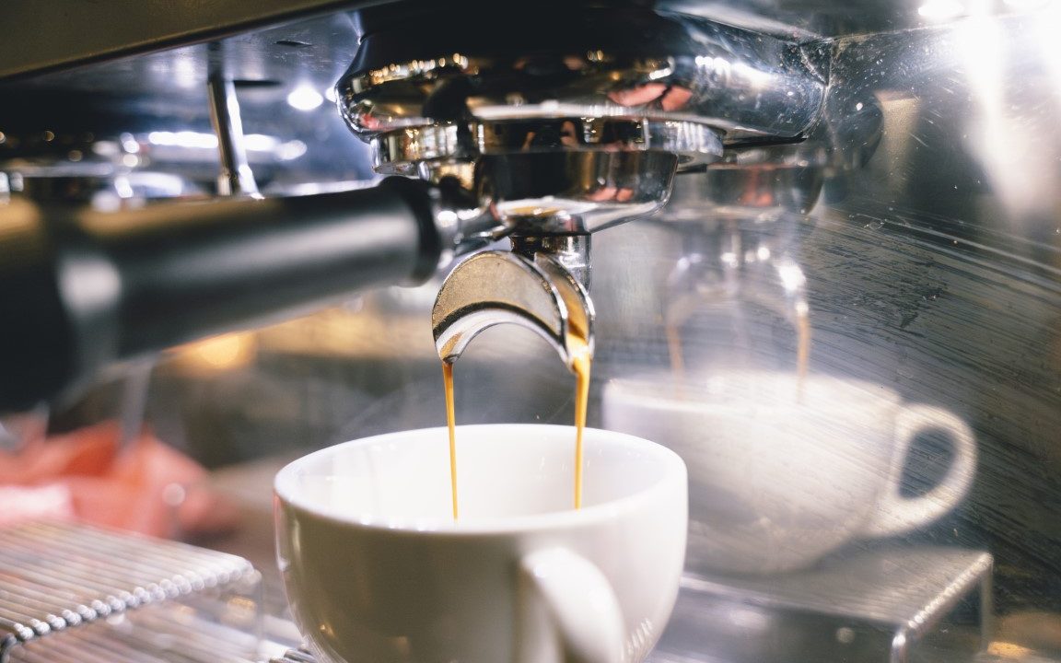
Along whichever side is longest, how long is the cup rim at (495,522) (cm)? About 9.5 cm
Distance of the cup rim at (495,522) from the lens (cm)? About 34.2 cm
